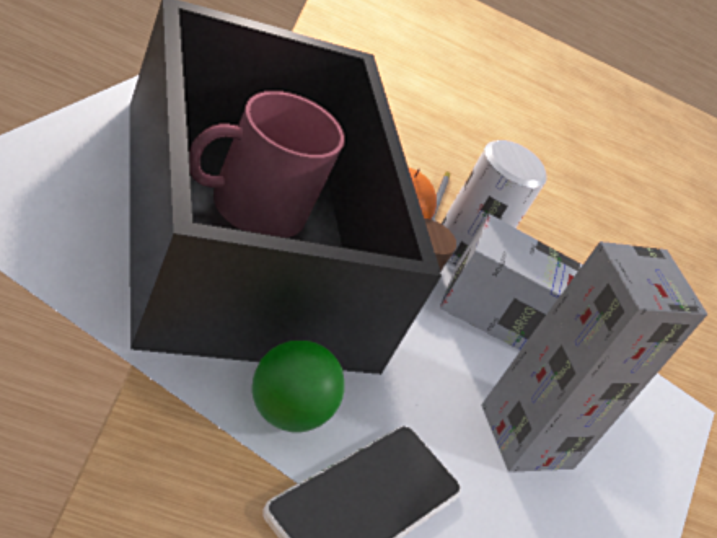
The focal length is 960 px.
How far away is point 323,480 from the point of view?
2.285 feet

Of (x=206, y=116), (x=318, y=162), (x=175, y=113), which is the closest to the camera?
(x=175, y=113)

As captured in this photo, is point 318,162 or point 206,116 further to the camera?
point 206,116

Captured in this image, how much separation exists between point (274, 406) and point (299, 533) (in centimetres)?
8.8

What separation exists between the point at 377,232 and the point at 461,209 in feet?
0.413

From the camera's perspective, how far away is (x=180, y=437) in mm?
690

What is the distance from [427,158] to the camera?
106.5cm

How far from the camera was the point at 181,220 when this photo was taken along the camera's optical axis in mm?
664

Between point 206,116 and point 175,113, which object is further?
point 206,116

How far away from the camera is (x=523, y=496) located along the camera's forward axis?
764mm

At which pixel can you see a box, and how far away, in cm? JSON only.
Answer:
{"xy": [590, 356], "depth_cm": 69.2}

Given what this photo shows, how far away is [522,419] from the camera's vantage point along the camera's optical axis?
0.763 m

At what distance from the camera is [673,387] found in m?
0.939

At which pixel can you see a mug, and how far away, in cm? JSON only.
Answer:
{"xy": [271, 171], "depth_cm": 81.6}

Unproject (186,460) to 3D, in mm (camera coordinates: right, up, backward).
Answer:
(-115, -130, -679)

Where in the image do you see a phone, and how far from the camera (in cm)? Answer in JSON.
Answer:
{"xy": [360, 504], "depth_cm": 69.3}

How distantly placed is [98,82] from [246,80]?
4.700 feet

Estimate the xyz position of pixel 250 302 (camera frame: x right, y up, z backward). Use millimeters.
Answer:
(-77, -24, -713)

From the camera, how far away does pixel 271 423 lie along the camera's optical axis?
0.703 m

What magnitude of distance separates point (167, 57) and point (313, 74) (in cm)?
17.1
